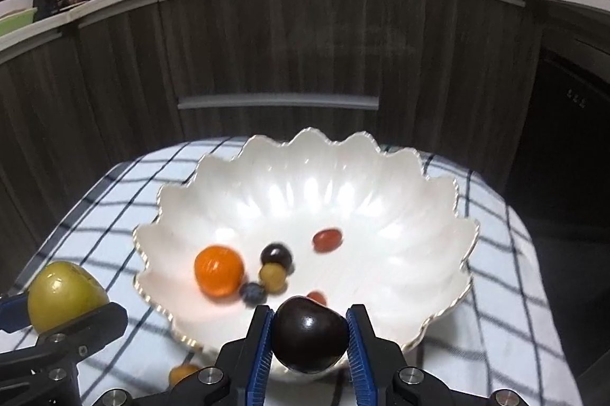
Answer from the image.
> Which appears later when sweeping across the photo from left to right, the yellow-green fruit @ (63, 303) or the dark plum?
the dark plum
> Facing the camera, which way do I nudge the dark plum so it gets nearer the yellow-green fruit @ (63, 303), my right or left?
right
